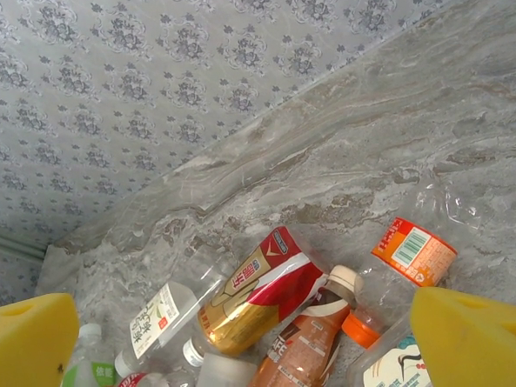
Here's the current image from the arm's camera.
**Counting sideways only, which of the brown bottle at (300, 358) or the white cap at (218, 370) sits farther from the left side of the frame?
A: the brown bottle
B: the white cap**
A

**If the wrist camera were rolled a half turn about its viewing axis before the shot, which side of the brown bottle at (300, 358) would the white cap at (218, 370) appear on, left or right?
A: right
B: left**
A

